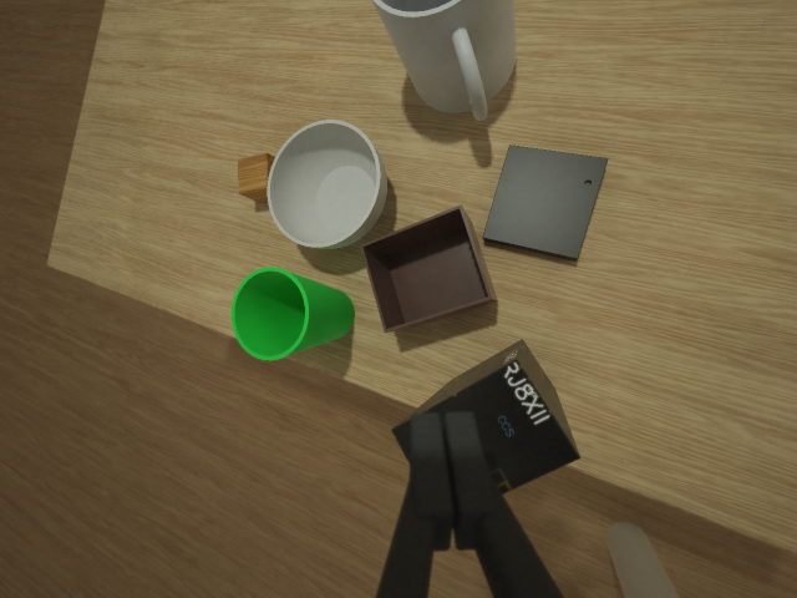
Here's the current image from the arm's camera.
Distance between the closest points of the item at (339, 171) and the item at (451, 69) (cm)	5.8
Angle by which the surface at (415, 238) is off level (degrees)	89
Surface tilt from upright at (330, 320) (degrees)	6
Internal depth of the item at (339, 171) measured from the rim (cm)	4.3
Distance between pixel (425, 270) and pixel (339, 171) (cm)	12.5
